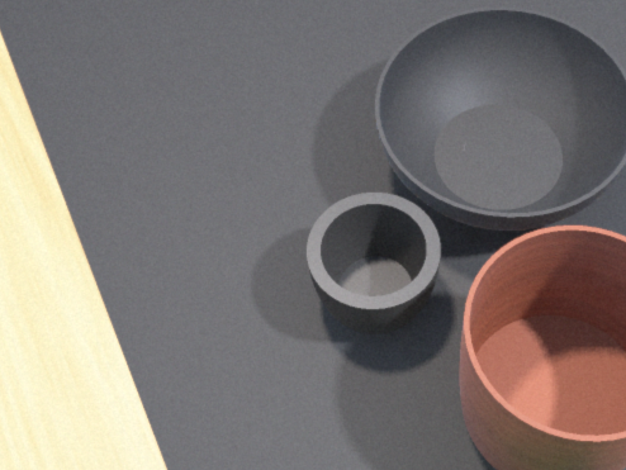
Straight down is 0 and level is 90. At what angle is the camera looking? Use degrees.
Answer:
31 degrees
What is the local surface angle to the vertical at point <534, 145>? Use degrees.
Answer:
90 degrees
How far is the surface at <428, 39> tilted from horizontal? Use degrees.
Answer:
81 degrees
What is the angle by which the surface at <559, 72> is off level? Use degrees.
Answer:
51 degrees
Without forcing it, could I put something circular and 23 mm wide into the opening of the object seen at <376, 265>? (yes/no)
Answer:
yes
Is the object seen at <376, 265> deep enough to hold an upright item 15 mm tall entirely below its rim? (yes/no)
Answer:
yes
